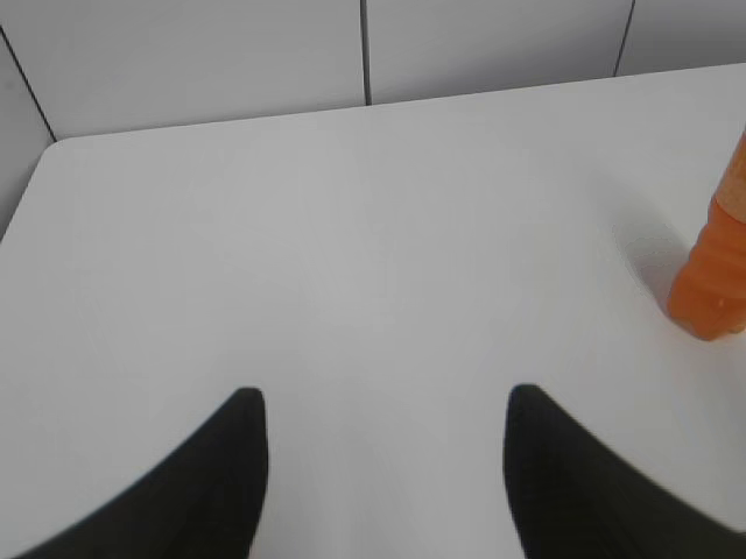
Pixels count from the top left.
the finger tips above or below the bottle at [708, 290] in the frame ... below
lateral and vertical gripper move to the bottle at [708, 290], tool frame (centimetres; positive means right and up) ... +23, -9
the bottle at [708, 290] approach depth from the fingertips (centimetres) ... 27
